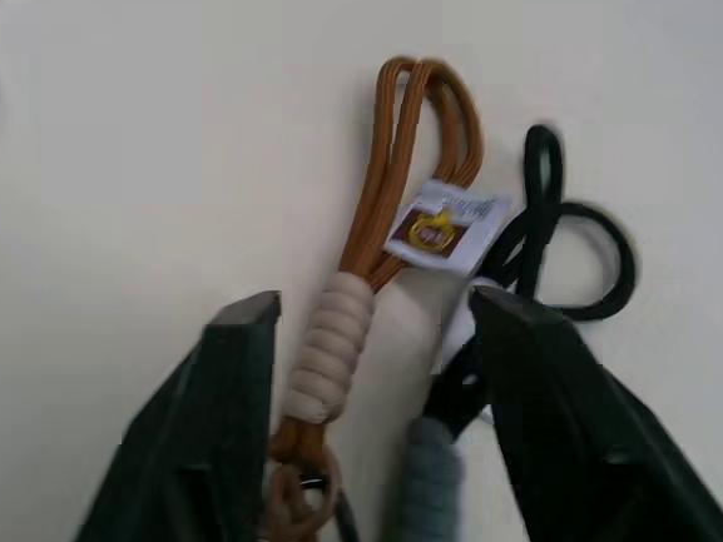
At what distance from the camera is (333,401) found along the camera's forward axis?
0.120m

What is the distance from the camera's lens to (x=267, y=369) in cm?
8.5

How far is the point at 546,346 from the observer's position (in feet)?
0.236

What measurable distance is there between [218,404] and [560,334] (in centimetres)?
5.1

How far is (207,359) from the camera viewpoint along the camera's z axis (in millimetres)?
71

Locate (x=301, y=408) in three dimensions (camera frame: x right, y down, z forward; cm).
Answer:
(-1.4, 3.3, 11.8)

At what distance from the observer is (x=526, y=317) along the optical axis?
3.12 inches

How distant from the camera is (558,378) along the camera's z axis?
2.65 inches

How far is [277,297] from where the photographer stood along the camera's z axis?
95 mm

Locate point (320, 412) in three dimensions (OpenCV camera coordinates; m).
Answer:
(-0.010, 0.034, 0.118)

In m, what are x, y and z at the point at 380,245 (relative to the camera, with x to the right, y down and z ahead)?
(0.005, -0.007, 0.140)

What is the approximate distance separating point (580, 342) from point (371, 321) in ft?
0.219

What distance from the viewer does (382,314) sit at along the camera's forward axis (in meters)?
0.144

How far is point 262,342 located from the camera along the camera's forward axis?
0.082 meters
